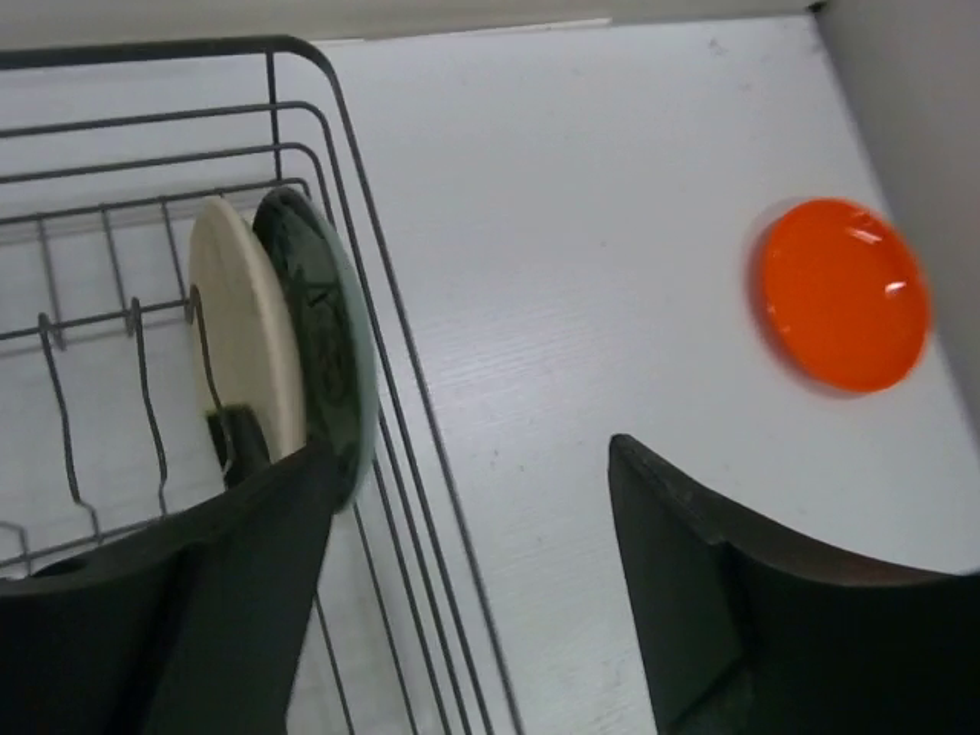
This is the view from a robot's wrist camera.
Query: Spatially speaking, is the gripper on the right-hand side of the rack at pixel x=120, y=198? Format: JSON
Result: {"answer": true}
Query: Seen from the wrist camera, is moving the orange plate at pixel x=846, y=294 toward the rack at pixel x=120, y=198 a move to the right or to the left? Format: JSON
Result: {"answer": "left"}
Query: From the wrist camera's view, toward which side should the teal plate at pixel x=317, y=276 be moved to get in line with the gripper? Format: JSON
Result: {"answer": "right"}
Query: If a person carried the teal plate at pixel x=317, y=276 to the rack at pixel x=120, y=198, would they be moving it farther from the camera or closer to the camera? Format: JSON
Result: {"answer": "farther"}
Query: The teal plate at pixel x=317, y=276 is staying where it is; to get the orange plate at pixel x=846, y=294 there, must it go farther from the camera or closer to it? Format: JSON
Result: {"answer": "closer"}
